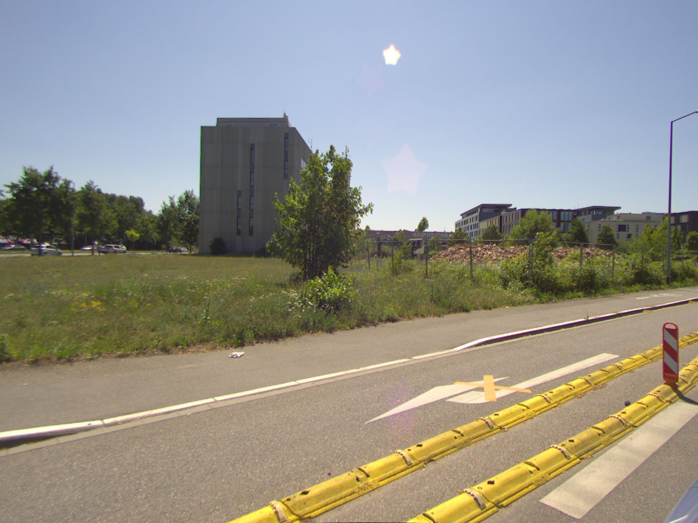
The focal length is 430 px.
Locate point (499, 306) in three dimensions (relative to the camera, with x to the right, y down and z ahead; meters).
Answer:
(4.18, 1.20, 11.81)

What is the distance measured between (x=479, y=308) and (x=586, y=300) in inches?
200

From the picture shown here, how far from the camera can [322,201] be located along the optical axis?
1739 centimetres

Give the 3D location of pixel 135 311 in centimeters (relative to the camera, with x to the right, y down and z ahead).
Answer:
(-407, 92, 848)

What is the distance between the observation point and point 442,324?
901 centimetres

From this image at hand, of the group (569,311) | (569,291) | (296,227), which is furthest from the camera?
(296,227)

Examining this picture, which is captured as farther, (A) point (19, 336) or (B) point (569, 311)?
(B) point (569, 311)

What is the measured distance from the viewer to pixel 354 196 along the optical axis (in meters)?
17.1

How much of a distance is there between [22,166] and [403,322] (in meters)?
60.2

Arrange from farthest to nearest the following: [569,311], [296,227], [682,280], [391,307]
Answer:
[682,280] → [296,227] → [569,311] → [391,307]

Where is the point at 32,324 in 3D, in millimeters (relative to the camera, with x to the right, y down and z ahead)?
(-4912, 935, 6991)

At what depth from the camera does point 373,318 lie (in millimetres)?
8968

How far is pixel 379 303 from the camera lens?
403 inches

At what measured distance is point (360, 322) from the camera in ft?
28.4

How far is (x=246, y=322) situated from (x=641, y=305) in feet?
40.0

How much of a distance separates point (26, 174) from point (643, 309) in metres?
63.1

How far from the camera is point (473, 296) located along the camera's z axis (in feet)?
39.3

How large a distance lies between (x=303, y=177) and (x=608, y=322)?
39.3 ft

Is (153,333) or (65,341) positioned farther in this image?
(153,333)

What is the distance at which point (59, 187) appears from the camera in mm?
53988

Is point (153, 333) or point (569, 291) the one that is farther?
point (569, 291)

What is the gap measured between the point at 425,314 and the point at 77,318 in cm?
677

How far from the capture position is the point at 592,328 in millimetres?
9056
